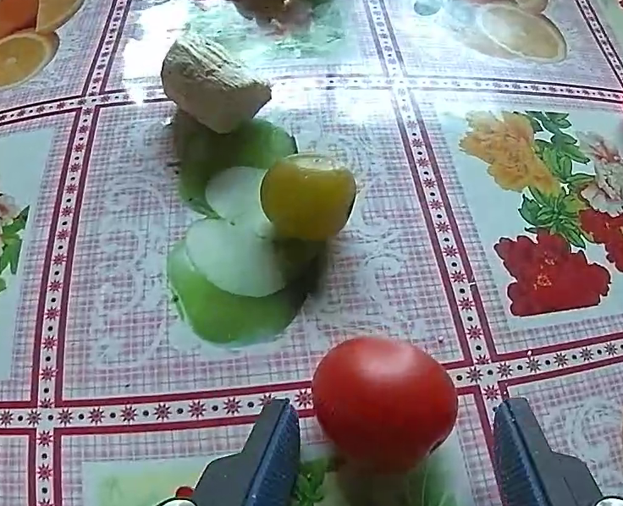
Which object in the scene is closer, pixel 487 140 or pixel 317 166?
pixel 317 166

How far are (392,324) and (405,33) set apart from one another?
143mm

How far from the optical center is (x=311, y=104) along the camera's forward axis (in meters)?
0.19

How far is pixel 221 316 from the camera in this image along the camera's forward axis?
14.5 centimetres

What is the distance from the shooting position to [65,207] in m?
0.16

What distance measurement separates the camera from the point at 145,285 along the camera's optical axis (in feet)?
0.49

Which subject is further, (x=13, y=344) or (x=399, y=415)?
(x=13, y=344)

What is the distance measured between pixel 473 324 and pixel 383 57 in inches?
4.90

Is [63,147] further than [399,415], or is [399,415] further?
[63,147]

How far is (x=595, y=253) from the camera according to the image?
0.531 ft

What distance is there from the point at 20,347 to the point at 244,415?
0.235 feet

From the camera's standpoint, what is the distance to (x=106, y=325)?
5.60 inches

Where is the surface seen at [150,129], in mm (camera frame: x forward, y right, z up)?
(184, -61, 46)

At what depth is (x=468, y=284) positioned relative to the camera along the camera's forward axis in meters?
0.15

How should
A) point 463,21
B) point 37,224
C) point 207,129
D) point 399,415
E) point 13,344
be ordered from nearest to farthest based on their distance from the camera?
1. point 399,415
2. point 13,344
3. point 37,224
4. point 207,129
5. point 463,21

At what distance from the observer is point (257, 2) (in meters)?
0.23

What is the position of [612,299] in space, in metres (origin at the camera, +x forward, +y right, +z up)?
(0.151, 0.099, -0.015)

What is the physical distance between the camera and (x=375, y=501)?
0.387 ft

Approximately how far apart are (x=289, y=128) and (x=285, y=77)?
0.03m

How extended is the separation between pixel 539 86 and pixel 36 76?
0.735 ft

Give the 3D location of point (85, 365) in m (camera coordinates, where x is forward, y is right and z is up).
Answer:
(0.136, -0.065, -0.030)

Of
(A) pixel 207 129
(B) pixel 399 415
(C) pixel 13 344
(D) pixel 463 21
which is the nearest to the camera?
(B) pixel 399 415

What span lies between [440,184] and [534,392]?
0.08m
